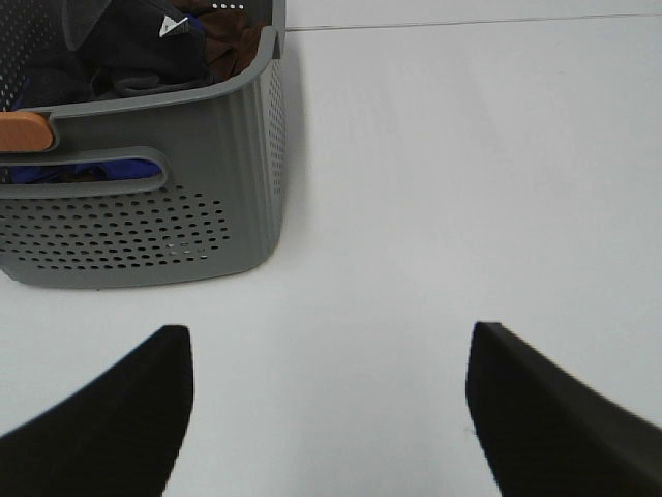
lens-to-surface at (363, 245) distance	45.5 cm.
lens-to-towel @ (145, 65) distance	43.5 cm.
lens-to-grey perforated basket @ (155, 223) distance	35.8 cm.
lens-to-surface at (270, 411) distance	36.0 cm.
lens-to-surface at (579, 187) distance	50.0 cm.
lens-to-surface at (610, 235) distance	46.1 cm.
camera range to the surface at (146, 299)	42.1 cm.
